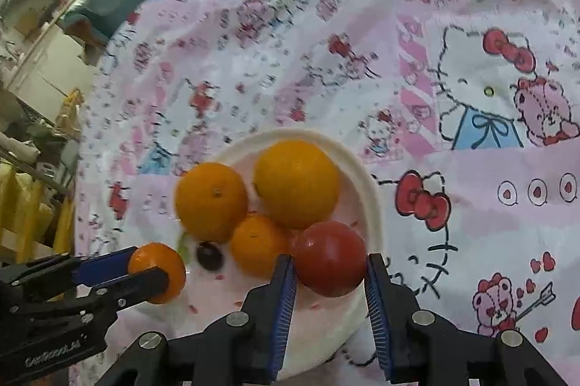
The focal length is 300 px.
Prompt: I need the width of the red tomato @ (330,254). Measure in centimeters.
Response: about 2.8 cm

Prompt: the pink Hello Kitty cloth @ (522,74) vs the red tomato @ (330,254), which is further away
Response: the pink Hello Kitty cloth

